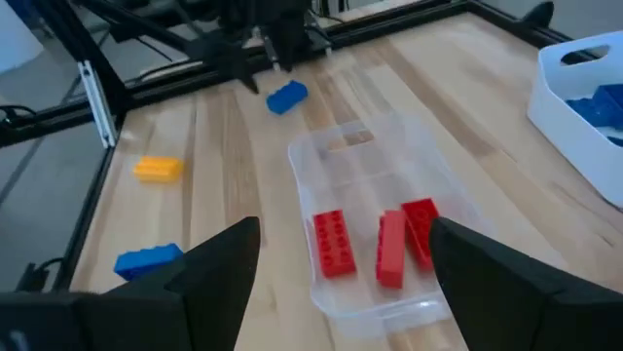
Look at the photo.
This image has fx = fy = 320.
If this picture were rotated 90 degrees counterclockwise, which of the yellow block at column 157, row 169 or the red block at column 332, row 234 would be further left? The yellow block
If the yellow block at column 157, row 169 were turned to face away from the red block at column 332, row 234, which way would it face in the image, left or right? Left
If someone named the wrong side of the yellow block at column 157, row 169 for the red block at column 332, row 234 from the camera's view, which side would a correction say: right or left? Right
To carry the blue brick at column 137, row 262 over to the small red studded plastic brick at column 421, row 210, should the arm head toward the right side of the frame? Yes
Right or left: which direction should I push the blue brick at column 137, row 262 to widen its gap from the photo's centre line? Left
To keep clear of the small red studded plastic brick at column 421, row 210, which way should the gripper head, left or right, from the camera's view? Left
